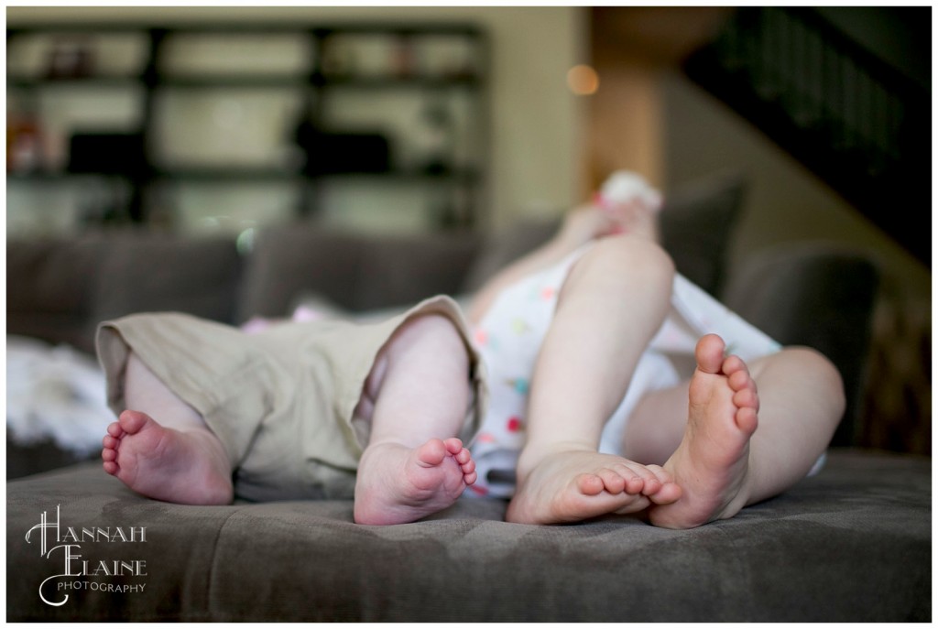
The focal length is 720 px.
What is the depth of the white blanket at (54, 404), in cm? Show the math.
Edge pixels: (63, 344), (63, 450)
True span ≈ 15.4 cm
Span in pixels = 450 − 344 = 106 px
Depth = focal length × true span ÷ span in pixels = 720 × 15.4 ÷ 106 = 104.6 cm
